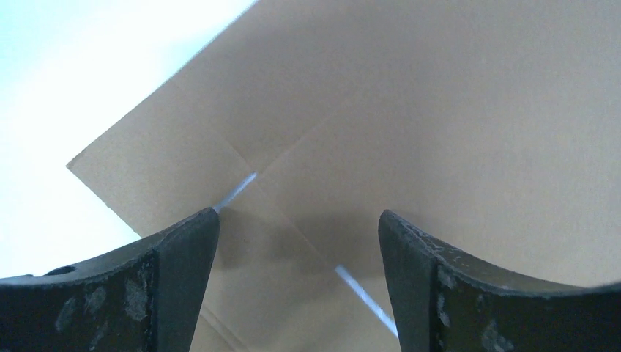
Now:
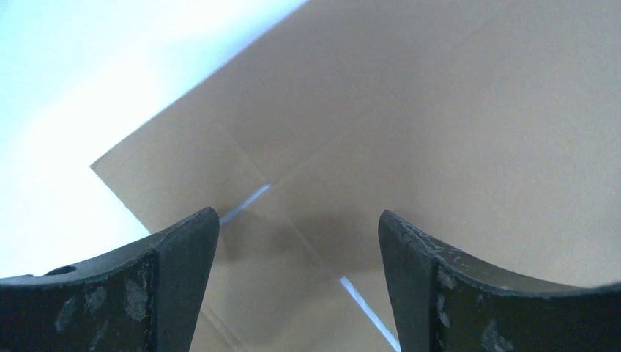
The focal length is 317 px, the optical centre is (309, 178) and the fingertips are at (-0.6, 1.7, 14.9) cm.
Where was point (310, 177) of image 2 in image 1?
[308, 176]
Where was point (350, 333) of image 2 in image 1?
[353, 331]
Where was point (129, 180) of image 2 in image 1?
[108, 177]
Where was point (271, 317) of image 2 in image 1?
[268, 315]
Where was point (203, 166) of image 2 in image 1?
[188, 160]
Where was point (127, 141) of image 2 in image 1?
[104, 136]
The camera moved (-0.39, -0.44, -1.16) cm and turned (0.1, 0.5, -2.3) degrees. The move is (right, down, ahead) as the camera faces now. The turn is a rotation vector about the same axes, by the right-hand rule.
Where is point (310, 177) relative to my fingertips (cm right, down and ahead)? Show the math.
Match in image 1: (308, 176)
Lens distortion: small
Corrected for the turn = (308, 176) rotated by (-0.1, -0.5, 2.3) degrees = (305, 176)
Disparity in x = 305 - 310 = -5 px, too small to triangulate
Depth by eye: about 15.4 cm
Right of the camera = (x - centre x) * depth / focal length = (310 - 309) * 15.4 / 317 = 0.0 cm
Down from the camera = (y - centre y) * depth / focal length = (177 - 178) * 15.4 / 317 = 0.0 cm
From the fingertips = (right, down, depth) - fingertips = (0.0, 0.0, 15.4) - (-0.6, 1.7, 14.9) = (0.6, -1.7, 0.5) cm
Between the fingers? no
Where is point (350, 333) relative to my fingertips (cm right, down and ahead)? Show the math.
Match in image 1: (353, 331)
Lens distortion: small
Corrected for the turn = (353, 331) rotated by (-0.1, -0.5, 2.3) degrees = (344, 333)
Disparity in x = 344 - 350 = -6 px, too small to triangulate
Depth by eye: about 16.0 cm
Right of the camera = (x - centre x) * depth / focal length = (350 - 309) * 16.0 / 317 = 2.1 cm
Down from the camera = (y - centre y) * depth / focal length = (333 - 178) * 16.0 / 317 = 7.8 cm
From the fingertips = (right, down, depth) - fingertips = (2.1, 7.8, 16.0) - (-0.6, 1.7, 14.9) = (2.7, 6.1, 1.1) cm
Between the fingers? no
